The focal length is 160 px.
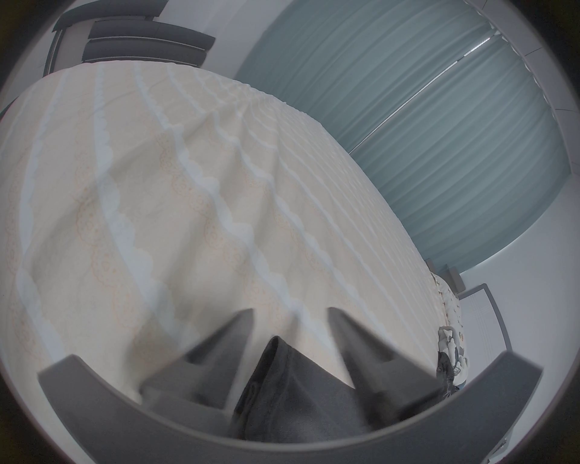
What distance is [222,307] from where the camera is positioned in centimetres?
9.0

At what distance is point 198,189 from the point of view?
0.391 ft

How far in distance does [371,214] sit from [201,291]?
1.587 ft

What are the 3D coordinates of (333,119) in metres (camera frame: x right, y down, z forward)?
(0.376, -0.961, 1.135)

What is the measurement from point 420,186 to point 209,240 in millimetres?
1505

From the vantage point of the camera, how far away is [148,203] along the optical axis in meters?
0.088

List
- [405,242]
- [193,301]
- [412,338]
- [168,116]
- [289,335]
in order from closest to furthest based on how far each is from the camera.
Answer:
[193,301]
[289,335]
[168,116]
[412,338]
[405,242]

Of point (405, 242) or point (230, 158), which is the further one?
point (405, 242)

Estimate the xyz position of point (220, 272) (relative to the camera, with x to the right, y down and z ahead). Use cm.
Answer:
(-4.7, 2.8, 10.1)

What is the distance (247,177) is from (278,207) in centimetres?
4.9

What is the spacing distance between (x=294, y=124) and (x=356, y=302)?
53.9 centimetres

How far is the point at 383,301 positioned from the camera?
0.749ft

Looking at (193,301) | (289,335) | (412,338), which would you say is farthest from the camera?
(412,338)

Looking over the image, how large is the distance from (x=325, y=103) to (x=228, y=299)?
1565mm

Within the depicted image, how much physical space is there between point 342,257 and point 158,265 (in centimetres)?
20.5

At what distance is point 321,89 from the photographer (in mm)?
1044

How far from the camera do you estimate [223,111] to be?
0.204 meters

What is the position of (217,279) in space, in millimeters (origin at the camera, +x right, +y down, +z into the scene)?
(-48, 32, 97)

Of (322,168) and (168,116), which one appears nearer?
(168,116)

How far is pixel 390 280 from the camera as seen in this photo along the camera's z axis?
0.292m

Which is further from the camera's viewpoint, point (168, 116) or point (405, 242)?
point (405, 242)

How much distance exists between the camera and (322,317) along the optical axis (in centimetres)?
13.6

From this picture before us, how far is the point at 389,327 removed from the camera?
0.204 meters
